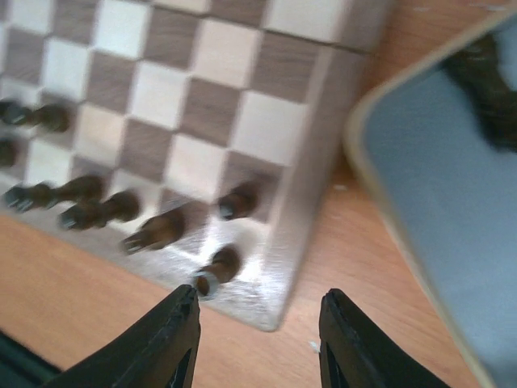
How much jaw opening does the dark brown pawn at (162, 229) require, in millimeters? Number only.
15
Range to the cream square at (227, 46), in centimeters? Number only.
15.4
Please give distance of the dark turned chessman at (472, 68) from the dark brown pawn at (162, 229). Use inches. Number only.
6.3
